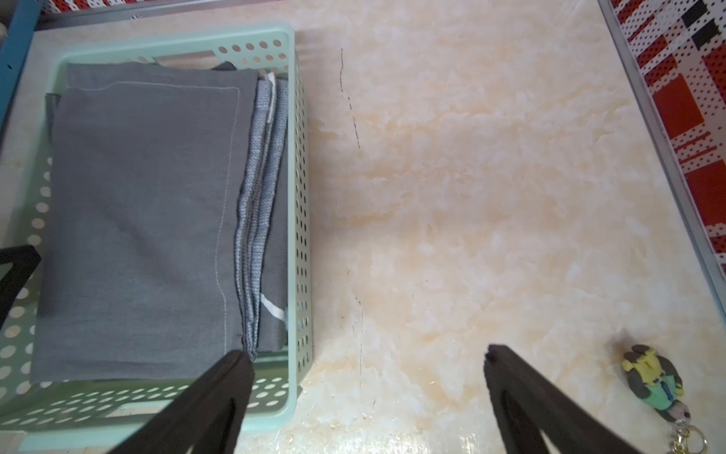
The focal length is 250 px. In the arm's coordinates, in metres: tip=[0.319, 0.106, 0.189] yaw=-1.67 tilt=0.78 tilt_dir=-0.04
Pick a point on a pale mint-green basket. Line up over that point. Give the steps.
Pale mint-green basket: pixel (61, 413)
Spot straight below the gripper: (374, 334)
Gap right in the image ≈ -0.219 m
Gap up in the image ≈ -0.045 m
Image right, in the arm's axes = (cos(yaw), sin(yaw)) = (cos(-1.67), sin(-1.67)) = (-0.099, -0.995)
Image up, in the arm's axes = (-sin(yaw), cos(yaw)) = (0.995, -0.099)
Move = gap right × image right + gap up × image up = -0.219 × (-0.099, -0.995) + (-0.045) × (0.995, -0.099) = (-0.023, 0.222) m
Target = tip + move = (0.319, 0.106) + (-0.023, 0.222) = (0.296, 0.328) m
Distance to move = √((-0.023)² + 0.222²) = 0.223 m
Lined up already (within 0.02 m)? 0.223 ≥ 0.02, so no
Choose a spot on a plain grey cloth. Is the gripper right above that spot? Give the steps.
Plain grey cloth: pixel (140, 314)
Spot straight below the gripper: (374, 334)
Gap right in the image ≈ -0.179 m
Gap up in the image ≈ 0.017 m
Image right, in the arm's axes = (cos(yaw), sin(yaw)) = (cos(-1.67), sin(-1.67)) = (-0.099, -0.995)
Image up, in the arm's axes = (-sin(yaw), cos(yaw)) = (0.995, -0.099)
Move = gap right × image right + gap up × image up = -0.179 × (-0.099, -0.995) + 0.017 × (0.995, -0.099) = (0.035, 0.176) m
Target = tip + move = (0.319, 0.106) + (0.035, 0.176) = (0.354, 0.282) m
Distance to move = √(0.035² + 0.176²) = 0.179 m
Lined up (within 0.02 m)? 0.179 ≥ 0.02, so no
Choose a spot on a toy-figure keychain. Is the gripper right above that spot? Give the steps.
Toy-figure keychain: pixel (654, 379)
Spot straight below the gripper: (374, 334)
Gap right in the image ≈ 0.247 m
Gap up in the image ≈ -0.031 m
Image right, in the arm's axes = (cos(yaw), sin(yaw)) = (cos(-1.67), sin(-1.67)) = (-0.099, -0.995)
Image up, in the arm's axes = (-sin(yaw), cos(yaw)) = (0.995, -0.099)
Move = gap right × image right + gap up × image up = 0.247 × (-0.099, -0.995) + (-0.031) × (0.995, -0.099) = (-0.055, -0.243) m
Target = tip + move = (0.319, 0.106) + (-0.055, -0.243) = (0.264, -0.137) m
Distance to move = √((-0.055)² + (-0.243)²) = 0.249 m
Lined up (within 0.02 m)? 0.249 ≥ 0.02, so no
